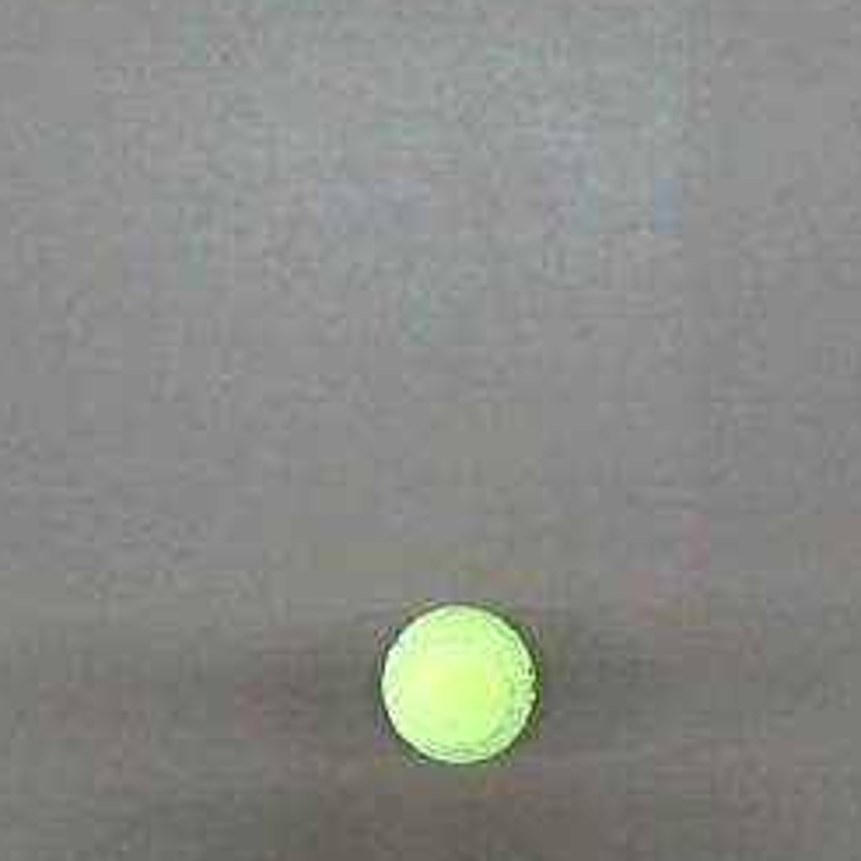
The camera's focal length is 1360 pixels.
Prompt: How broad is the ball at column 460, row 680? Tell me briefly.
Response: About 0.066 metres across.

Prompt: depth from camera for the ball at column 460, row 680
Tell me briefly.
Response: 0.562 metres.

